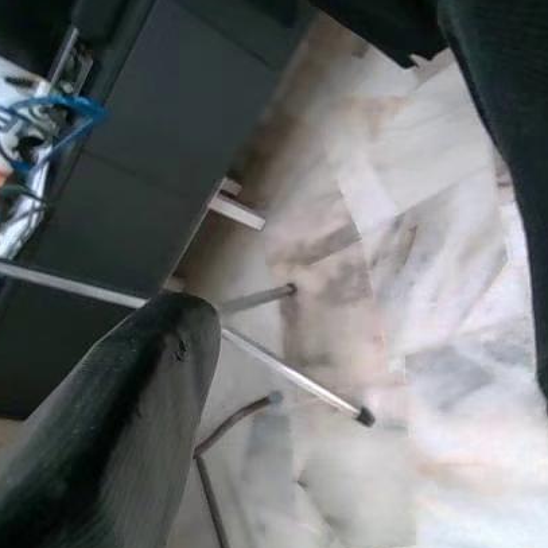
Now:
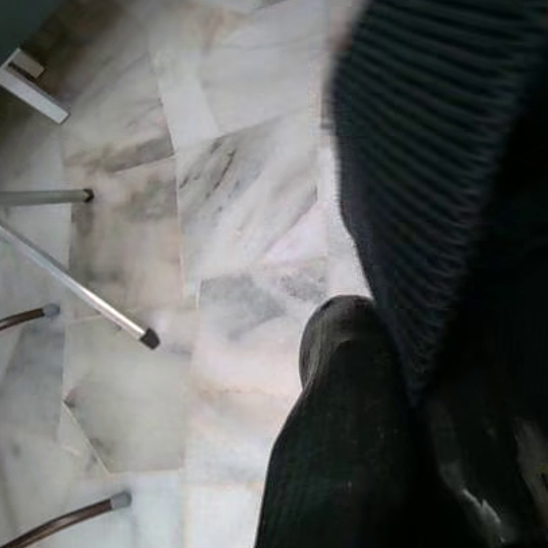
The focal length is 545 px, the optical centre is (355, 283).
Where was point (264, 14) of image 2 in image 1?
[422, 91]
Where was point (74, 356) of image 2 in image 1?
[300, 438]
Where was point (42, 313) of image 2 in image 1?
[268, 401]
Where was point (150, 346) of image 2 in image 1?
[366, 424]
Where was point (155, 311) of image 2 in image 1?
[365, 390]
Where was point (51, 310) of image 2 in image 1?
[275, 397]
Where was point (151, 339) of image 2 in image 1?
[366, 418]
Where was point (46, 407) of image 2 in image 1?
[283, 487]
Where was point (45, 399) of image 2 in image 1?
[280, 480]
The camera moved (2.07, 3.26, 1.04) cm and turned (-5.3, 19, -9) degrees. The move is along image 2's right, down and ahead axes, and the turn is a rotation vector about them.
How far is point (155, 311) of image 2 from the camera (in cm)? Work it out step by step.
Same point in image 1: (365, 390)
Lens distortion: small
Without the rotation = (365, 390) rotated by (5.3, -19, 9) degrees = (166, 328)
Disparity in y = 328 - 311 = 17 px
Pixels from centre = 328 - 283 = 45 px
Depth = (focal length · move down - pixels from centre · move ahead) / disparity = (545 · 3.26 - 45 · 1.04) / 17 = (1776.7 - 46.8) / 17 = 1729.9 / 17 = 101.8 cm
